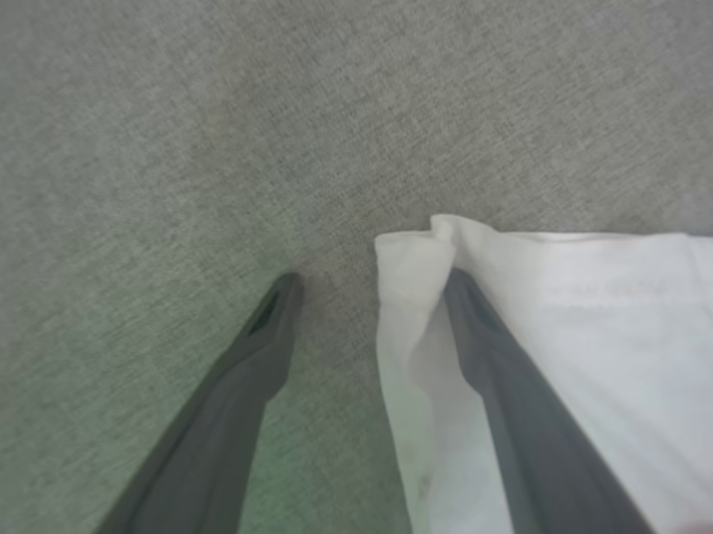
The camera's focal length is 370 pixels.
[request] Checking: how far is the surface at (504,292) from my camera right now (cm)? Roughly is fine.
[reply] ~9 cm
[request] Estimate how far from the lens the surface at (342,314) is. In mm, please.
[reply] ~100 mm
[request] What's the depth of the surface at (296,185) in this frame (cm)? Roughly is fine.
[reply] ~10 cm
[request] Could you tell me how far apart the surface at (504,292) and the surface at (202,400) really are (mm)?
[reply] ~74 mm
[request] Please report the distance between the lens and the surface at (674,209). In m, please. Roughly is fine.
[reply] ~0.09 m
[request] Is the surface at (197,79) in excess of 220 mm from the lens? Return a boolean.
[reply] false
